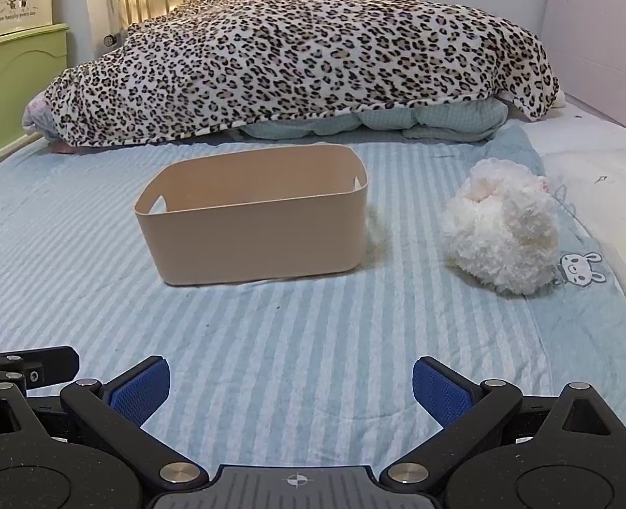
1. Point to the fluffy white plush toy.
(504, 239)
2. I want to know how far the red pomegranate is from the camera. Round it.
red pomegranate not found
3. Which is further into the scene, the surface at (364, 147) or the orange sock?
not in the image
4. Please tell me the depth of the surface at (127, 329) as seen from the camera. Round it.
42 centimetres
